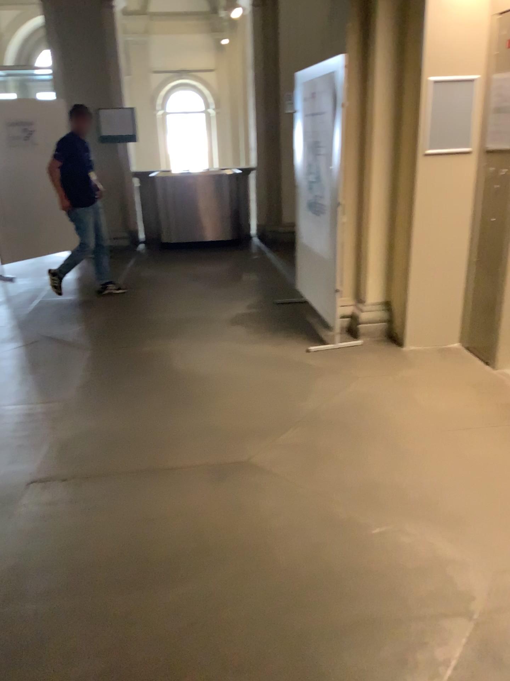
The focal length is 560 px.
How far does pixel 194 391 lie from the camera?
11.6 feet

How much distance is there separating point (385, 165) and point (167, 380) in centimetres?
214

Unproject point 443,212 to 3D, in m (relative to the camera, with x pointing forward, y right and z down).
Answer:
(3.77, 1.25, -0.84)

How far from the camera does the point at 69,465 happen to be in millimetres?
2773

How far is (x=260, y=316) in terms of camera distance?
4848mm

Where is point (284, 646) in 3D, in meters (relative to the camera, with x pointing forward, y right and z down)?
(1.77, 0.09, 0.96)

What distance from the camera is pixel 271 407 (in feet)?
10.8

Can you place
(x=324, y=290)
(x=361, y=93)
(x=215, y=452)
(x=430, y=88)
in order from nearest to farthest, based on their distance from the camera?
(x=215, y=452) < (x=430, y=88) < (x=361, y=93) < (x=324, y=290)

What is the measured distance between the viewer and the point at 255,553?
2.16m

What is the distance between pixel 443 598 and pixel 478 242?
2.53 meters

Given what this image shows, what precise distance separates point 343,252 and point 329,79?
4.08 ft

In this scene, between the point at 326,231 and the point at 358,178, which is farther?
the point at 326,231

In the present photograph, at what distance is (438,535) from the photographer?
2.22 metres

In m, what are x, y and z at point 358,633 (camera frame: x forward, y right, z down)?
(1.81, 0.33, 0.94)

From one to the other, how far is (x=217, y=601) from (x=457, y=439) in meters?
1.54

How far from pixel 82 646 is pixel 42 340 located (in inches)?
120

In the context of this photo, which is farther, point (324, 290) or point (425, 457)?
point (324, 290)

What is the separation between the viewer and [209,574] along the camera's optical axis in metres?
2.06

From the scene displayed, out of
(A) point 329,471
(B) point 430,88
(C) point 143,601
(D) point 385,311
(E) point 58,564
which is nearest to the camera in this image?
(C) point 143,601

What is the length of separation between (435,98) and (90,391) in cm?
284

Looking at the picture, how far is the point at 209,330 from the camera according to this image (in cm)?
459

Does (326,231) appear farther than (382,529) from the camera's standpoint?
Yes

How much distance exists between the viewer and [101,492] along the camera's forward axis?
2.56 meters
